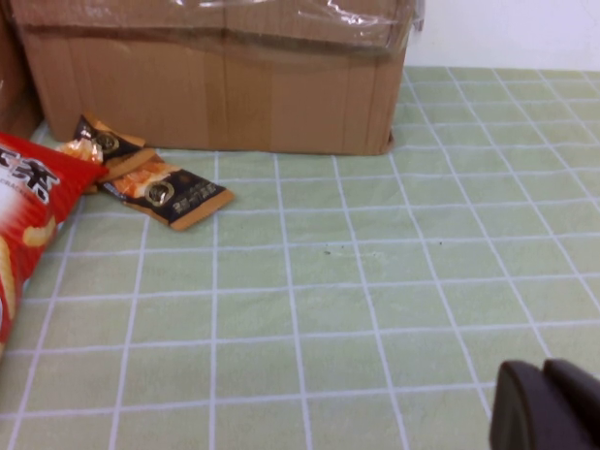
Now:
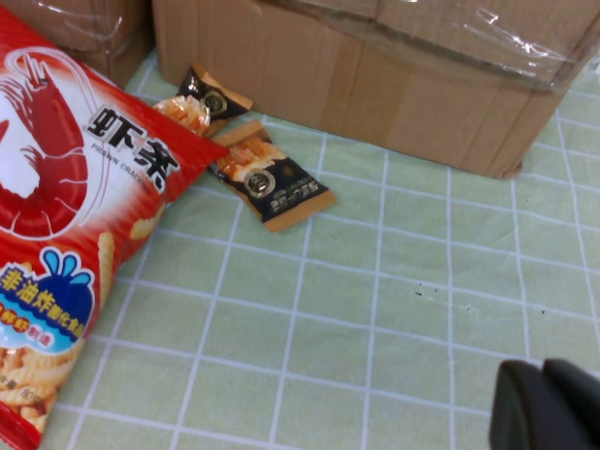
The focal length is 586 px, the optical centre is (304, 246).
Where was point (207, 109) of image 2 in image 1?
[99, 146]
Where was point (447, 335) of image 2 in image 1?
[360, 278]
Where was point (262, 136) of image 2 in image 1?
[155, 160]
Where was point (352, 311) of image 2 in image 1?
[269, 279]
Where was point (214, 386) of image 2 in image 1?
[148, 366]
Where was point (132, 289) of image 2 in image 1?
[51, 306]
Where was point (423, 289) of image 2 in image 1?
[330, 248]
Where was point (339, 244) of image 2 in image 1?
[246, 231]
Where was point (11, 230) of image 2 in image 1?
out of view
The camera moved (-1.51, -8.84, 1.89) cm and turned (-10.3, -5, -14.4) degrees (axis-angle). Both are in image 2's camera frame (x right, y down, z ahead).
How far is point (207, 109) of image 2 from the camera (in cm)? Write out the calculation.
In image 1: (99, 146)
Lens distortion: small
With the camera's turn undone = (99, 146) rotated by (10.3, 5, 14.4) degrees = (190, -6)
Shift in y = -6 - 109 = -115 px
Pixels from centre = -6 - 246 = -252 px
Depth = (focal length × move down - pixels from centre × move ahead) / shift = (586 × (-8.84) - (-252) × 1.89) / (-115) = (-5180.24 - (-476.28)) / (-115) = -4703.96 / (-115) = 40.9 cm
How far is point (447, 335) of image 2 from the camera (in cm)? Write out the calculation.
In image 1: (360, 278)
Lens distortion: small
With the camera's turn undone = (360, 278) rotated by (10.3, 5, 14.4) degrees = (416, 193)
Shift in y = 193 - 335 = -142 px
Pixels from centre = 193 - 246 = -53 px
Depth = (focal length × move down - pixels from centre × move ahead) / shift = (586 × (-8.84) - (-53) × 1.89) / (-142) = (-5180.24 - (-100.17)) / (-142) = -5080.07 / (-142) = 35.8 cm
